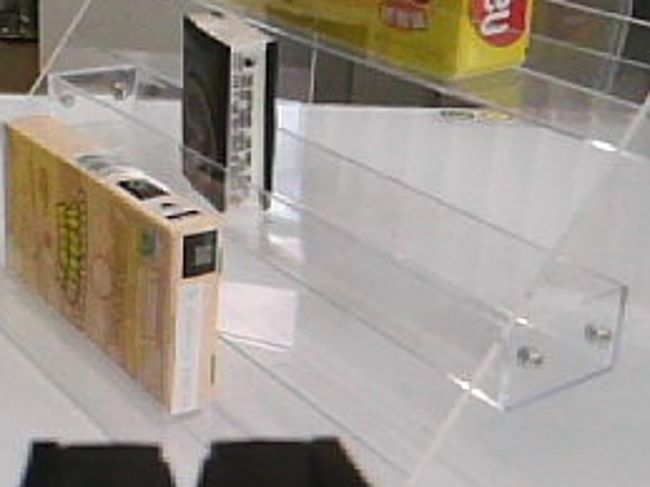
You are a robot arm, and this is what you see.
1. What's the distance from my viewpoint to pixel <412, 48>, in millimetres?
approx. 477 mm
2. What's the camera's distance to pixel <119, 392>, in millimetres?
approx. 518 mm
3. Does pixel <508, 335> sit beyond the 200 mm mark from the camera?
yes
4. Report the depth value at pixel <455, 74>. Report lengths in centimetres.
approx. 46.7 cm
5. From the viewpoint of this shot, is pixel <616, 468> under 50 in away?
yes
